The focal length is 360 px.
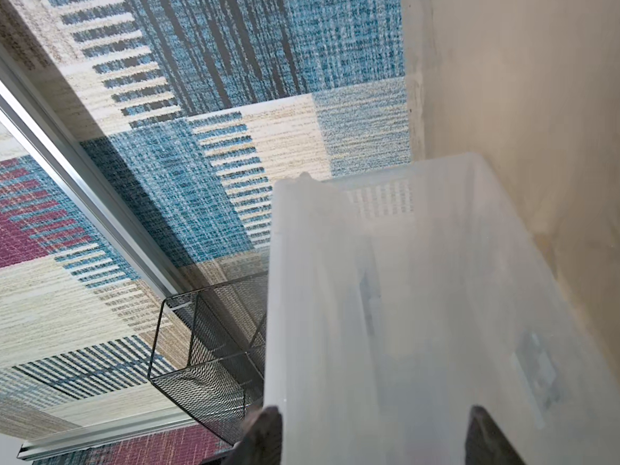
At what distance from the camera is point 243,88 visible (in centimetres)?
43.8

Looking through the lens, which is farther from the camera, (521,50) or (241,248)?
(241,248)

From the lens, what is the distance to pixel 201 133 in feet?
1.564

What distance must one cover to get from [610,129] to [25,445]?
4.226ft

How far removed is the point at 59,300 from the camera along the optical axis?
25.82 inches

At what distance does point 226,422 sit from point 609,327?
25.79 inches

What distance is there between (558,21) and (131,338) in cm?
79.1

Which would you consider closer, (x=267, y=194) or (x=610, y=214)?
(x=610, y=214)

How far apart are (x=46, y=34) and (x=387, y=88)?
0.349 m

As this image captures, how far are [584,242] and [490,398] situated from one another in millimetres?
79

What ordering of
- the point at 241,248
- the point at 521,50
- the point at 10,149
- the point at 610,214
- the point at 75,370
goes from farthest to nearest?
the point at 75,370
the point at 241,248
the point at 10,149
the point at 521,50
the point at 610,214

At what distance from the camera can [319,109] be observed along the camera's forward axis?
1.485ft

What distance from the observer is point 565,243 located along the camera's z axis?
0.121m

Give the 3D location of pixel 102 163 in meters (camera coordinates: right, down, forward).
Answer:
(-0.249, -0.081, 0.500)

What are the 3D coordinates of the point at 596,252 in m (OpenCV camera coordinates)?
(0.094, 0.006, 0.103)

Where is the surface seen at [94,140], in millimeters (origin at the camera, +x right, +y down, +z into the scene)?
(-248, -102, 481)

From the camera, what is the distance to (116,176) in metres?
0.515

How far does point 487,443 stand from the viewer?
0.075 metres

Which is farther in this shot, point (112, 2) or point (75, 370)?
point (75, 370)

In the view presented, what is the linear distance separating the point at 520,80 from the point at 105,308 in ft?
2.327

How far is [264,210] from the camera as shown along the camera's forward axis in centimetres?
56.4

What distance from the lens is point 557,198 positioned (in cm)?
12.0

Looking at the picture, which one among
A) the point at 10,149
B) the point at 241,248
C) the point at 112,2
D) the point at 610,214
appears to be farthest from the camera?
the point at 241,248
